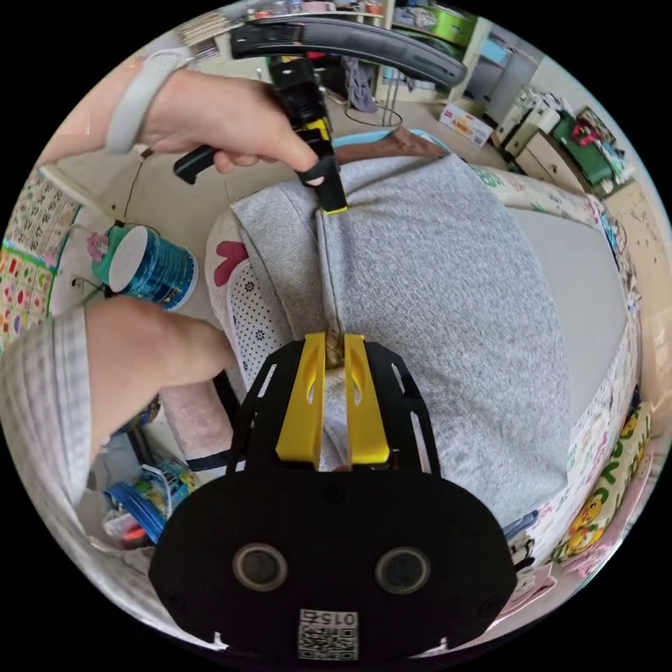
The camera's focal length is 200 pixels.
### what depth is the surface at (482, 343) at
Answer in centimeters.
18.5 cm

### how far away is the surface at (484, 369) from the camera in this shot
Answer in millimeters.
181 mm

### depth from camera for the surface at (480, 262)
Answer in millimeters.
197 mm

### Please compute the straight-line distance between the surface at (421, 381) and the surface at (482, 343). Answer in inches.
3.5 in

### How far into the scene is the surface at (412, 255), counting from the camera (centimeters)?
19.9 cm

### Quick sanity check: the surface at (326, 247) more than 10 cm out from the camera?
yes

